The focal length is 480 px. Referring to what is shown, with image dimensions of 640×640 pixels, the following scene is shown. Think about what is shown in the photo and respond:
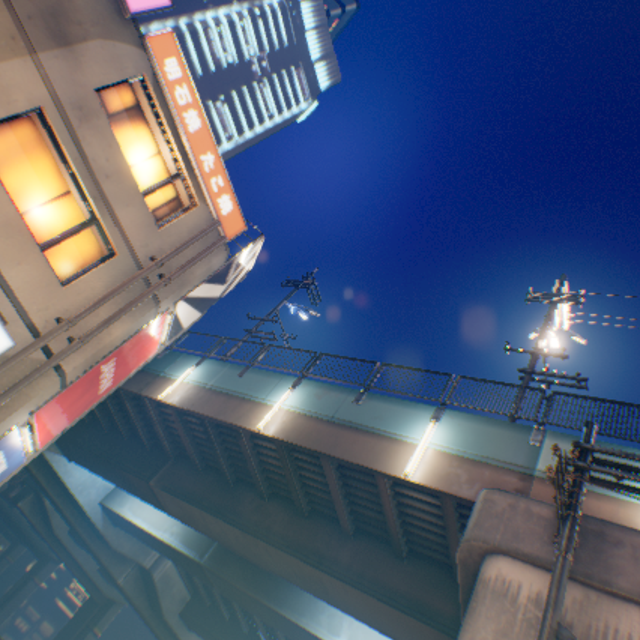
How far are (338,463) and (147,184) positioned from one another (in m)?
9.70

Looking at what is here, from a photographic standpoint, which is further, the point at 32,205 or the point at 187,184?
the point at 187,184

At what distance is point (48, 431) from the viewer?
12514 mm

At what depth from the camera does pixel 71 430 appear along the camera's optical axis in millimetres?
24347

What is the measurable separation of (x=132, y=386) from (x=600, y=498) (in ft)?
53.0

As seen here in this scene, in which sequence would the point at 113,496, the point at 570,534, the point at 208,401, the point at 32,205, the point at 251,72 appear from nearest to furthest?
the point at 570,534 < the point at 32,205 < the point at 208,401 < the point at 113,496 < the point at 251,72

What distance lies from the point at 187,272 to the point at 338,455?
6.67 metres

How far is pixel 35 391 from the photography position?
10.5m

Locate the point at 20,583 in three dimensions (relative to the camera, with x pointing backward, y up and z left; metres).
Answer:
(-59.38, -31.85, 36.69)

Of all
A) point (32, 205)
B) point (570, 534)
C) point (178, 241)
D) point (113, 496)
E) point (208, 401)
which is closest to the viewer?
point (570, 534)

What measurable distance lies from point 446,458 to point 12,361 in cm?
1030

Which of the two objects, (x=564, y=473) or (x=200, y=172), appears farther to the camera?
(x=200, y=172)

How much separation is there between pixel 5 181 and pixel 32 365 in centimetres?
411

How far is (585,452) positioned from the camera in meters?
8.88

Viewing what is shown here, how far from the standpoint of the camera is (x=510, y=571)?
9.34 metres

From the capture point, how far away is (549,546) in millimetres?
9446

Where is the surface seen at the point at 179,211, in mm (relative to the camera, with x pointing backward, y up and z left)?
(-13792, 3260, 4191)

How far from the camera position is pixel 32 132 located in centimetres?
1026

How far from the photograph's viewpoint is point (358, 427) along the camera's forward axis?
14.3 metres

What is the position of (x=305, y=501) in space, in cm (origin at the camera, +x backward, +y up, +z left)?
(-1650, -592, 54)

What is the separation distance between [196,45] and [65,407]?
149 feet

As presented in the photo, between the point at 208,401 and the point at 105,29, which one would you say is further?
the point at 208,401

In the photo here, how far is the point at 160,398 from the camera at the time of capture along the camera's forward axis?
1820 centimetres
